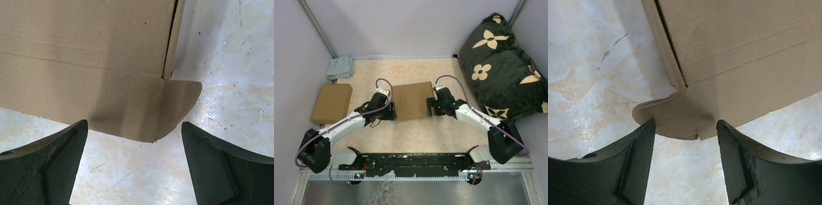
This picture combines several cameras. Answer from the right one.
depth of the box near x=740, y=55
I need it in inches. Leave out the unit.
5.3
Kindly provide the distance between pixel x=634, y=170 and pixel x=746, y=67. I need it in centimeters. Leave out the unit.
11.3
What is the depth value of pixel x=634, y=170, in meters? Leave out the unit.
0.092
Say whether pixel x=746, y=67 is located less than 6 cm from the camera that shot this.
no
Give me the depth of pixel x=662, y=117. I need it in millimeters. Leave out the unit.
144
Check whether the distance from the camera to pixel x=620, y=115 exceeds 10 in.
no
